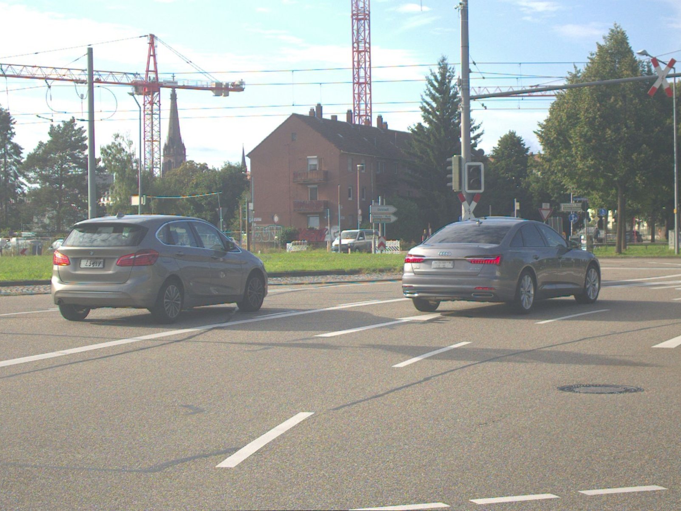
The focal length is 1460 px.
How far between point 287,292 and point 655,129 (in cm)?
5117

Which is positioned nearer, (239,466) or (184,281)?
(239,466)

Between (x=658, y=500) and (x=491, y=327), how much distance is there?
11.6 m

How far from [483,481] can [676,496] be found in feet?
3.61

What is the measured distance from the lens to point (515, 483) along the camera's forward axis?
28.1 feet

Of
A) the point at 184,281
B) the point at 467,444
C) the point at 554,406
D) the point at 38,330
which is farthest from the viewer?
the point at 184,281

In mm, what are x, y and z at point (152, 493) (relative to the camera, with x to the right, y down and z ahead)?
(-1063, 1335, 8221)

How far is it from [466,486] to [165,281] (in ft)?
41.1

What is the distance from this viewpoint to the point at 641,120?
76.2 m

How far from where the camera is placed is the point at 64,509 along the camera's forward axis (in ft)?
25.3

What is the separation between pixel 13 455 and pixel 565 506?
360cm

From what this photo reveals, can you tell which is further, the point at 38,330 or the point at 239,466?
the point at 38,330

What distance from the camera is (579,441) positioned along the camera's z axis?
33.4ft

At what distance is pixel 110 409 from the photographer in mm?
11669

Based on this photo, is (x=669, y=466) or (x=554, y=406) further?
(x=554, y=406)

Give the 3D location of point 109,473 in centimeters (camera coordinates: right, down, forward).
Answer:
(-141, 131, 886)

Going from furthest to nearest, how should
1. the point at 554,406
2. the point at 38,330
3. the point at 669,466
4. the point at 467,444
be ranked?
1. the point at 38,330
2. the point at 554,406
3. the point at 467,444
4. the point at 669,466

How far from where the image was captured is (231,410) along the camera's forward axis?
11671 mm

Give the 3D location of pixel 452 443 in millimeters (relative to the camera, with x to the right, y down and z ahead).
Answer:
(773, 1290, 10075)

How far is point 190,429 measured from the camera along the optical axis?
1065 centimetres

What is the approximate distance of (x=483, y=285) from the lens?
21.4 metres

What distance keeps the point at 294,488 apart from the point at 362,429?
2.40 metres

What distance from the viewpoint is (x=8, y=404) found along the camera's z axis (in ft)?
38.5
